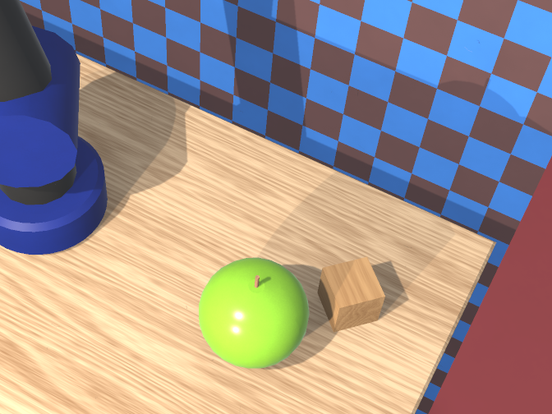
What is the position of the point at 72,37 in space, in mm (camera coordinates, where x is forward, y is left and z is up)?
(1060, 228, 190)

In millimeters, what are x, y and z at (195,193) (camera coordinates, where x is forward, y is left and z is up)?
(681, 58, 10)

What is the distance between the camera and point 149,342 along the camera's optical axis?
0.608 metres

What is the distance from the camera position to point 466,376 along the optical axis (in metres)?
1.355

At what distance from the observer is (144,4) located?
3.150 feet

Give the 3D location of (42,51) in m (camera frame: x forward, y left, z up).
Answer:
(0.555, 0.137, 0.091)

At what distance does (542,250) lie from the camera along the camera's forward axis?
1.495 m

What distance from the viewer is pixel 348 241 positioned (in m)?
0.666

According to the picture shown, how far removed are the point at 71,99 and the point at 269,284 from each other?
6.44 inches

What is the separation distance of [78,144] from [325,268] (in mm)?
193

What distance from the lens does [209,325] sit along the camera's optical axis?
0.569 m

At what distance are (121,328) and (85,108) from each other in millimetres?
194

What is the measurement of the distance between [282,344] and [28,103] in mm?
204

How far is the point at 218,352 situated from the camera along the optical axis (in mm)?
575

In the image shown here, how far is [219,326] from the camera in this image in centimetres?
56.2

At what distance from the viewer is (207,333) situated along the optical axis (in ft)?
1.880

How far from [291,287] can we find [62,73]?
0.624 feet

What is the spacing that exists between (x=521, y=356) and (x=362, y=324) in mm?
822
